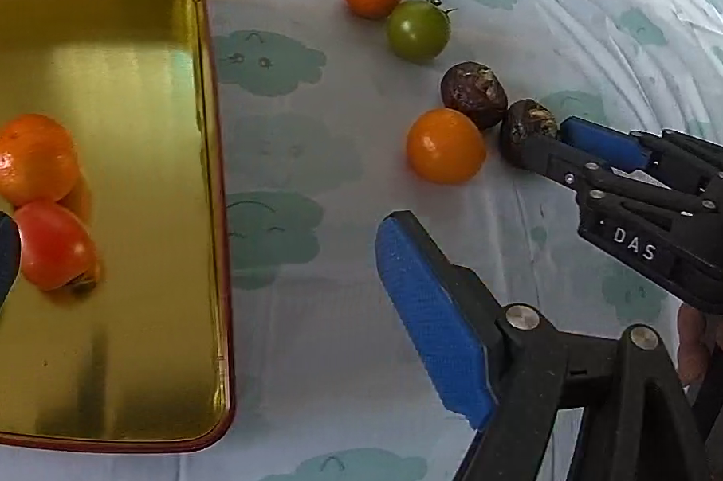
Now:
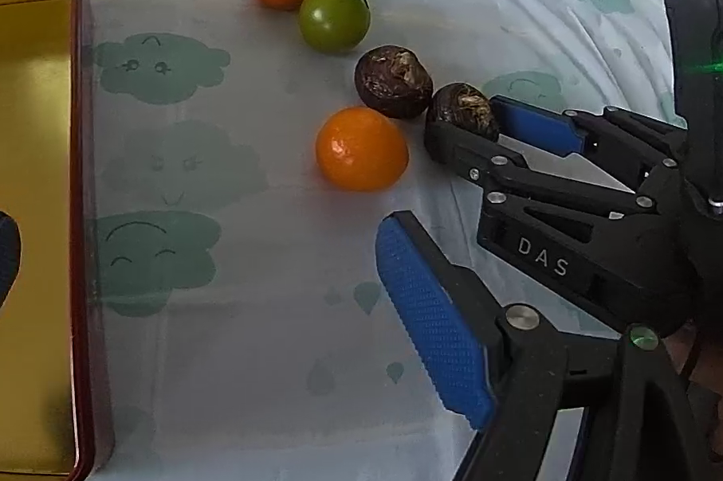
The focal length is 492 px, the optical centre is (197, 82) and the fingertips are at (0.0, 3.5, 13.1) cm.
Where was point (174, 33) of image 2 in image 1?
[275, 32]
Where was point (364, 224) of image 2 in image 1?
[448, 213]
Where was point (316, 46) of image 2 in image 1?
[403, 55]
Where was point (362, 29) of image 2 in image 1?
[442, 42]
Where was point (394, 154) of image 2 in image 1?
[474, 154]
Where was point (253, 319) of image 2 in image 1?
[352, 293]
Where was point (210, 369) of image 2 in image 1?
[314, 337]
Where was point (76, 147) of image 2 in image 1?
[217, 129]
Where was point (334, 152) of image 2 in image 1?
[425, 147]
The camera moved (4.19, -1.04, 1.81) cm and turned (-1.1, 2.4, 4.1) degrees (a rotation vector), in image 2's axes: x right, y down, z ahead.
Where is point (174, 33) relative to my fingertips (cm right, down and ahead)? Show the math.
Same point in image 1: (275, 32)
Lens distortion: small
Corrected for the turn = (275, 32) rotated by (1.1, -2.4, -4.1) degrees = (250, 18)
Parallax in x = 250 - 174 = 76 px
Pixels from centre = 250 - 197 = 53 px
Depth = (focal length * move right - pixels from centre * move ahead) / parallax = (492 * 4.19 - 53 * 1.81) / 76 = (2061.48 - 95.93) / 76 = 1965.55 / 76 = 25.9 cm
Right of the camera = (x - centre x) * depth / focal length = (174 - 197) * 25.9 / 492 = -1.2 cm
Down from the camera = (y - centre y) * depth / focal length = (33 - 82) * 25.9 / 492 = -2.6 cm
Offset = (right, down, depth) - fingertips = (-1.2, -2.6, 25.9) - (0.0, 3.5, 13.1) = (-1.2, -6.1, 12.8) cm
Is that point where the fingertips would close? no
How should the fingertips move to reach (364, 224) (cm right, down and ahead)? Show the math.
Same point in image 1: (448, 213)
Lens distortion: too large to triangulate
Depth by eye: about 19.5 cm
Right of the camera: about 7.1 cm
Down from the camera: about 6.1 cm
Offset = (right, down, depth) - fingertips = (7.1, 6.1, 19.5) - (0.0, 3.5, 13.1) = (7.1, 2.6, 6.4) cm
Is that point where the fingertips would close? no
